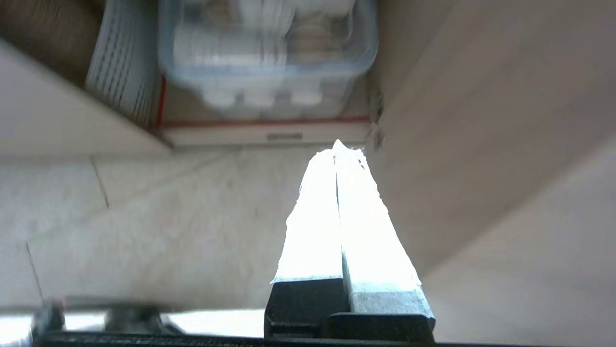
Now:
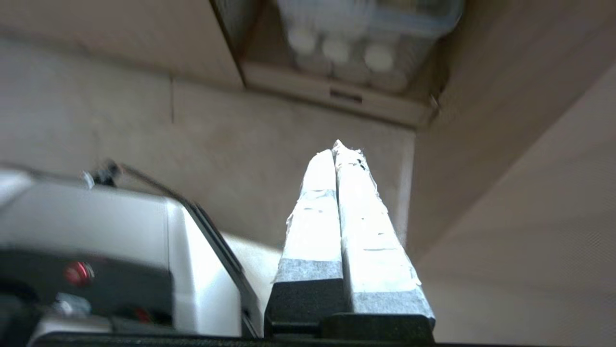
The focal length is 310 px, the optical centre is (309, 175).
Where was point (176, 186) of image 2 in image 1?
[135, 278]
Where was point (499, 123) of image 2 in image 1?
[444, 179]
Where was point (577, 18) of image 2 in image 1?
[497, 96]
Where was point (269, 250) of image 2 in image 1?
[253, 311]
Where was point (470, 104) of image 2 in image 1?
[411, 144]
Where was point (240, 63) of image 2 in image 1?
[159, 132]
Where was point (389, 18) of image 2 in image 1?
[304, 69]
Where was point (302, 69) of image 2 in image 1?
[229, 120]
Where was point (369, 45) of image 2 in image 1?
[293, 90]
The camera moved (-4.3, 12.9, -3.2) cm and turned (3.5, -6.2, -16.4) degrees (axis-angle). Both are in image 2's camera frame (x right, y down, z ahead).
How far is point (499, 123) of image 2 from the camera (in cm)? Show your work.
Match in image 1: (444, 179)
Lens distortion: small
Without the rotation = (444, 179) rotated by (-3.5, 6.2, 16.4) degrees = (477, 244)
Disparity in y = 244 - 123 = 121 px
Pixels from centre = 244 - 175 = 69 px
Depth = (focal length * move down - pixels from centre * move ahead) / disparity = (310 * 12.9 - 69 * (-3.2)) / 121 = (3999 - (-220.8)) / 121 = 4219.8 / 121 = 34.9 cm
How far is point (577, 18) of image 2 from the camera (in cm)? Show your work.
Match in image 1: (497, 96)
Lens distortion: small
Without the rotation = (497, 96) rotated by (-3.5, 6.2, 16.4) degrees = (558, 175)
Disparity in y = 175 - 18 = 157 px
Pixels from centre = 175 - 175 = 0 px
Depth = (focal length * move down - pixels from centre * move ahead) / disparity = (310 * 12.9 - 0 * (-3.2)) / 157 = (3999 - 0) / 157 = 3999 / 157 = 25.5 cm
